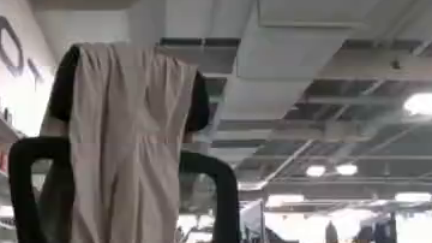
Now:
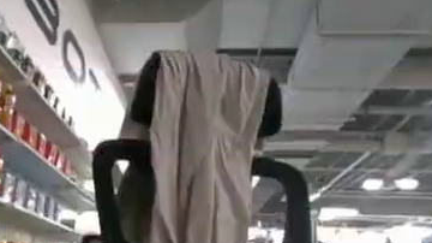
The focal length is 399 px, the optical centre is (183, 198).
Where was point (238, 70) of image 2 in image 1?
[162, 65]
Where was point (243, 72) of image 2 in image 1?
[167, 67]
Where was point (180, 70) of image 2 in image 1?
[101, 65]
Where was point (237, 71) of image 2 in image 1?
[161, 66]
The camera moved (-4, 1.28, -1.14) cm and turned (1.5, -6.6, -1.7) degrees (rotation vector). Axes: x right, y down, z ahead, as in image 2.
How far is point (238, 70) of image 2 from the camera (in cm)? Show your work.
Same point in image 1: (162, 65)
Lens distortion: small
Without the rotation = (162, 65) rotated by (-1.5, 6.6, 1.7) degrees = (212, 76)
Disparity in x = 212 - 238 = -26 px
Pixels from centre = 212 - 183 = 29 px
Depth = (focal length · move right - pixels from centre · move ahead) / disparity = (399 · (-4) - 29 · (-1.14)) / (-26) = (-1596 - (-33.06)) / (-26) = -1562.94 / (-26) = 60.1 cm
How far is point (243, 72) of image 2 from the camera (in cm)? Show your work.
Same point in image 1: (167, 67)
Lens distortion: small
Without the rotation = (167, 67) rotated by (-1.5, 6.6, 1.7) degrees = (217, 78)
Disparity in x = 217 - 243 = -26 px
Pixels from centre = 217 - 183 = 34 px
Depth = (focal length · move right - pixels from centre · move ahead) / disparity = (399 · (-4) - 34 · (-1.14)) / (-26) = (-1596 - (-38.76)) / (-26) = -1557.24 / (-26) = 59.9 cm
